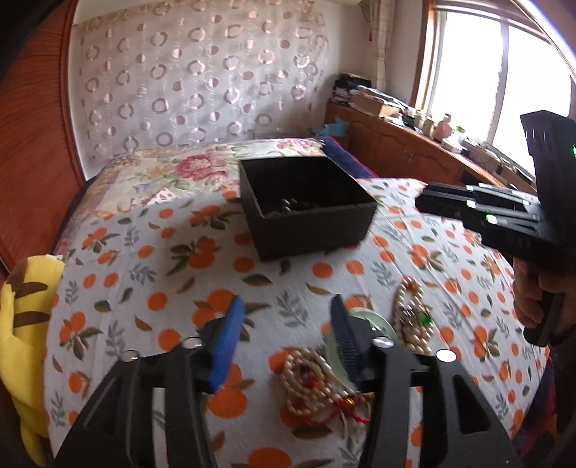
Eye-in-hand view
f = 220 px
point (441, 338) depth from viewpoint (cm): 16.7
nearest pick (point (443, 161), point (406, 301)): point (406, 301)
point (345, 109) distance from lens (cm): 173.5
depth to point (297, 133) (cm): 203.2
camera-nearest of point (241, 287) and point (255, 405): point (255, 405)
line length point (241, 287) to point (345, 109) (cm): 209.5
